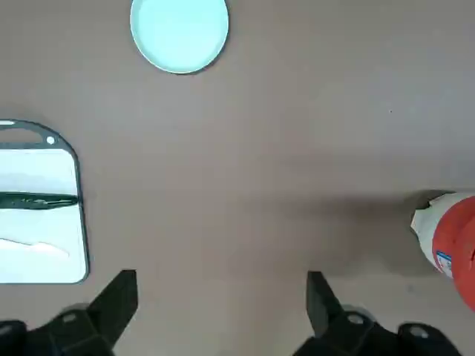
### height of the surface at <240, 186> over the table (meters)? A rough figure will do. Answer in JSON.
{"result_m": 0.00}

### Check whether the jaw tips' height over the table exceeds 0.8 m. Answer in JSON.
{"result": false}

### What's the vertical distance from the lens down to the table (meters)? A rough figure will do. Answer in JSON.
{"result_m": 0.60}

